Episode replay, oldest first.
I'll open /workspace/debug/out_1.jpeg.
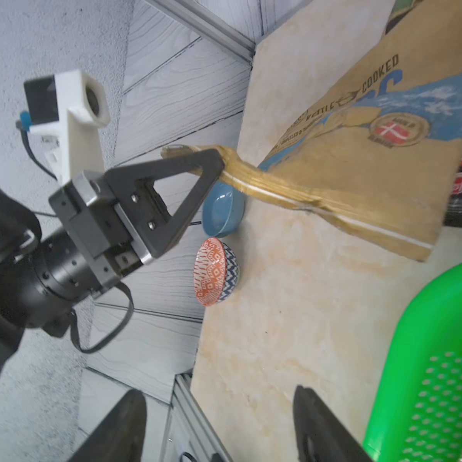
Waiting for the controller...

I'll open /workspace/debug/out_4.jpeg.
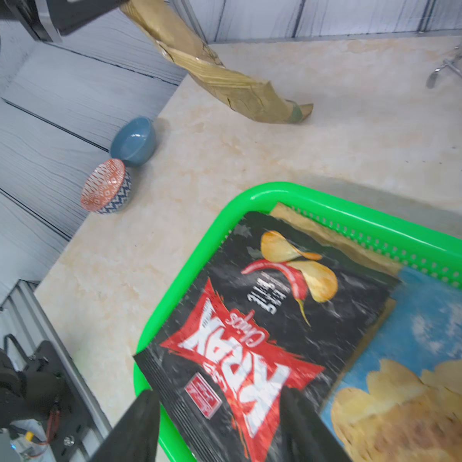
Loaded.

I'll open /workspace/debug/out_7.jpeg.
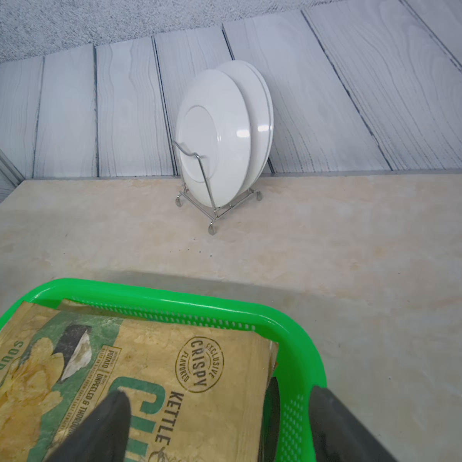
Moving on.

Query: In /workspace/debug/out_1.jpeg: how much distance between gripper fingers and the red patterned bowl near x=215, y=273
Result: Approx. 14.8in.
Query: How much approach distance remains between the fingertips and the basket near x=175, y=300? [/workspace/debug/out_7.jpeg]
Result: Approx. 6.8in.
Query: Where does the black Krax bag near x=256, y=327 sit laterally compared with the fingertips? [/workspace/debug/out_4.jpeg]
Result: Right: 1.2in.
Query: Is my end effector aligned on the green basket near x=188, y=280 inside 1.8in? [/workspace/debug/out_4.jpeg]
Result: No.
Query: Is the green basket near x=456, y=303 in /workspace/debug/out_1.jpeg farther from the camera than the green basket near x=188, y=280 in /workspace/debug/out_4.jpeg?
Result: No.
